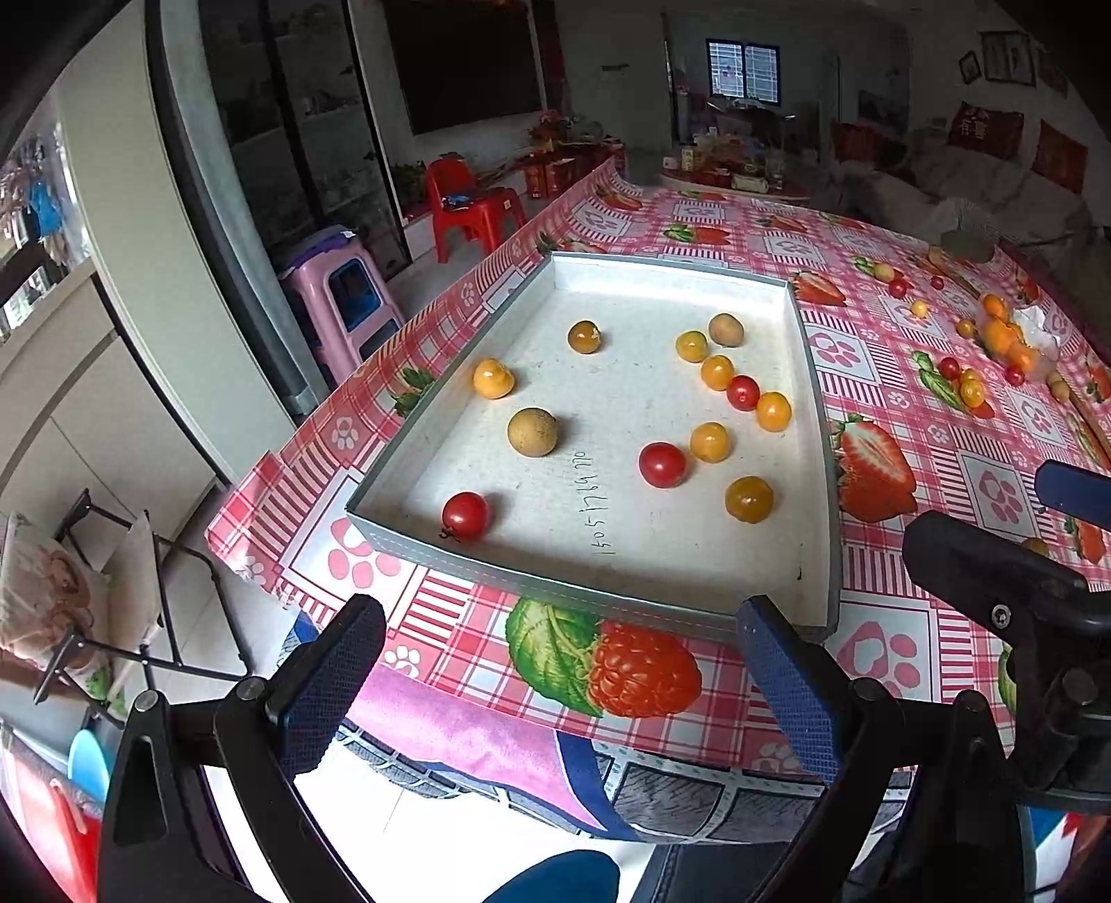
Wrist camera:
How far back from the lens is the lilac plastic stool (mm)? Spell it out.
One thousand one hundred five millimetres.
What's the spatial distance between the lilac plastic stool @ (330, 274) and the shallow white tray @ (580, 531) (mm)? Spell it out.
One thousand three hundred forty millimetres.
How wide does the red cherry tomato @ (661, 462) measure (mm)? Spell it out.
Twenty-four millimetres.
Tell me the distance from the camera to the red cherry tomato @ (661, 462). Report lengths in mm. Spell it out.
One hundred ninety-six millimetres.
